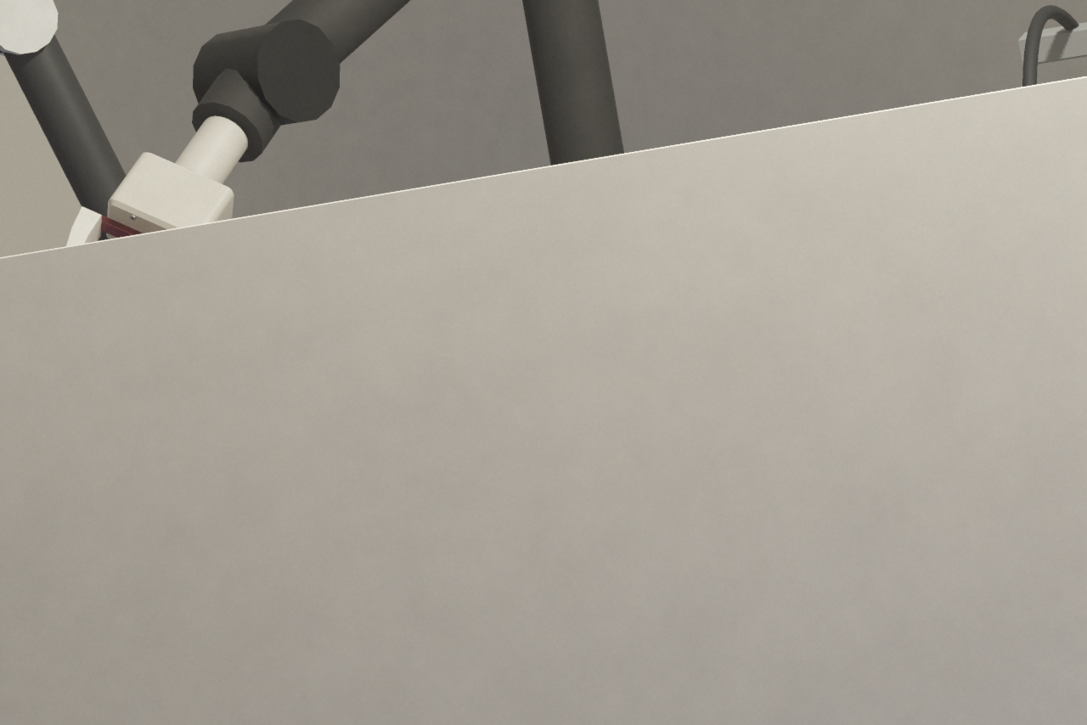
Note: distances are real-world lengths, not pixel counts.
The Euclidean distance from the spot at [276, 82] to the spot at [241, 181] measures 17 feet.
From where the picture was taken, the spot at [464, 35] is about 24 feet away.
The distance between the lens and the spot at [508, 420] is 7 feet.
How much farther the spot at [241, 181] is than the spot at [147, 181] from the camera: 17 feet.
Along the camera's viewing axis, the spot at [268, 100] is 9 feet out.
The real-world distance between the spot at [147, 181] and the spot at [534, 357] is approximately 2 feet.
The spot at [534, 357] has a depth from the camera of 7 feet.
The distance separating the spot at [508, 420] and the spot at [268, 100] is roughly 2 feet.
